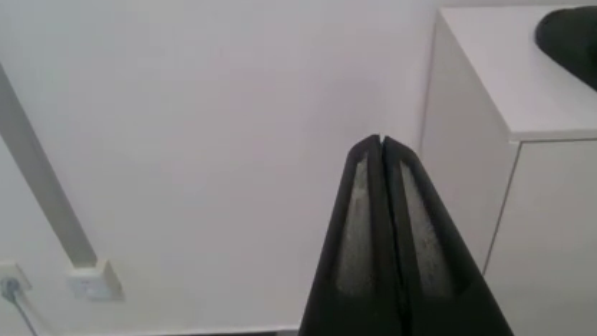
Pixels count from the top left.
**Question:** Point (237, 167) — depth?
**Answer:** 660 mm

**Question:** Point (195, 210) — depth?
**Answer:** 708 mm

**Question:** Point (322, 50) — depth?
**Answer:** 559 mm

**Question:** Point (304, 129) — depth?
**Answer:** 623 mm

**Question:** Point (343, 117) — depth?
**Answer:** 611 mm

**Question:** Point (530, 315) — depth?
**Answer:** 452 mm

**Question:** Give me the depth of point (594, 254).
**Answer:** 397 mm

